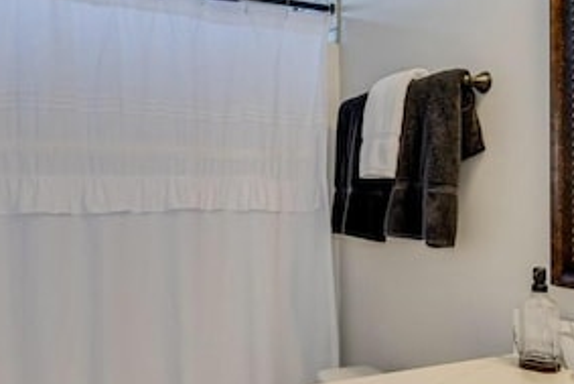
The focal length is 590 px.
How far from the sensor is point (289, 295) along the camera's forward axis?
6.87ft

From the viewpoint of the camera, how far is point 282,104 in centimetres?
208

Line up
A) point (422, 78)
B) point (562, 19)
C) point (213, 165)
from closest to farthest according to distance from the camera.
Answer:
1. point (562, 19)
2. point (422, 78)
3. point (213, 165)

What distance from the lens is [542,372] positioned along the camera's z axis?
118 centimetres

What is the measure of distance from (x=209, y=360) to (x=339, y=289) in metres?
0.54

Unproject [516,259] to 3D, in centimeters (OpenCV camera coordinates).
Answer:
(55, 16, 138)

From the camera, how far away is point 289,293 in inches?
82.5

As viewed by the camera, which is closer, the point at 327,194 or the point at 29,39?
the point at 29,39

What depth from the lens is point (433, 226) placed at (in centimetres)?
147

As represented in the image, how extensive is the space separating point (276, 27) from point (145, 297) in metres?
1.01

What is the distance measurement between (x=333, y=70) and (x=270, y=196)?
0.55m

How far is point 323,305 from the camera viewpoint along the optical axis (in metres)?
2.13

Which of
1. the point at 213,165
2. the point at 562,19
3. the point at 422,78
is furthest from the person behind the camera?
the point at 213,165

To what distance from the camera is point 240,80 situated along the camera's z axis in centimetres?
203

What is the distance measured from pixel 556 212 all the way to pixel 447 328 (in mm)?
526

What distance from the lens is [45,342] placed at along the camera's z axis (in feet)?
5.98

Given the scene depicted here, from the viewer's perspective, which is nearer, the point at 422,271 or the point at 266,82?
the point at 422,271

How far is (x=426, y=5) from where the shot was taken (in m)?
1.72

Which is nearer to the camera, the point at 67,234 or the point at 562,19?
the point at 562,19

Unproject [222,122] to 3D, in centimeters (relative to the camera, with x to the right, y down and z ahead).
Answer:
(-21, -23, 201)

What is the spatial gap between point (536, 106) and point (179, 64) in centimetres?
114

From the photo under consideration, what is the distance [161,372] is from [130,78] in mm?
930

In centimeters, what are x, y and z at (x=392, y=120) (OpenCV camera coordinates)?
(30, -20, 165)
